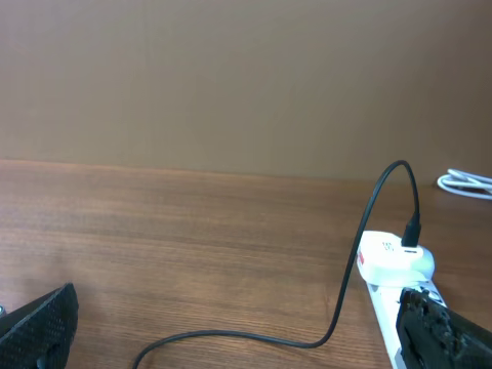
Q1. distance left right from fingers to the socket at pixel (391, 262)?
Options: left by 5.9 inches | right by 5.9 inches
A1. right by 5.9 inches

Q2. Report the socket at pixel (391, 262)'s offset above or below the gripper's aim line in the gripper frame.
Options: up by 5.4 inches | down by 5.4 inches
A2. down by 5.4 inches

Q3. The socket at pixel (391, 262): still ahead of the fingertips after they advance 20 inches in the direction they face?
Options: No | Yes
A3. No

